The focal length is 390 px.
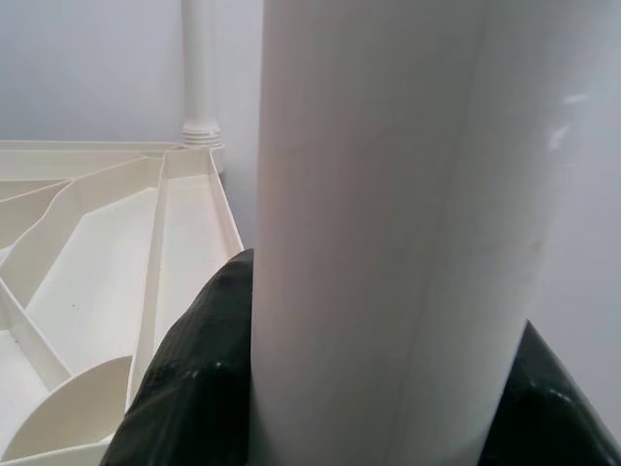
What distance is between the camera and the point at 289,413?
55 millimetres

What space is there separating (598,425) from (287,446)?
0.044 meters

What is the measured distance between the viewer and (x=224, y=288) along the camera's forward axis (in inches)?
2.63

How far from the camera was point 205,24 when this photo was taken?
0.502m

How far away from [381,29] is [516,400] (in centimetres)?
5.4

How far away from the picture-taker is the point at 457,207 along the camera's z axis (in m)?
0.050

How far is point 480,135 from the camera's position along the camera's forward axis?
4.7 centimetres

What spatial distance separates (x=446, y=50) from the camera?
44mm

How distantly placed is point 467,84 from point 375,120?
0.011m

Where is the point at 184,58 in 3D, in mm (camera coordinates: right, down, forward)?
(-168, -227, 525)

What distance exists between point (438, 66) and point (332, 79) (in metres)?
0.012

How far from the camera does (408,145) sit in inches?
1.88

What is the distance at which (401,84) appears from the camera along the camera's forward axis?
46mm

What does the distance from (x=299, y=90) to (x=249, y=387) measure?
0.043 metres

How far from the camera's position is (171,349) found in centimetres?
5.8

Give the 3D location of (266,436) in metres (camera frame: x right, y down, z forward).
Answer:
(-0.006, 0.031, 0.058)

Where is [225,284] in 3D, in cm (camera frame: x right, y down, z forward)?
(-1.5, 1.0, 6.8)
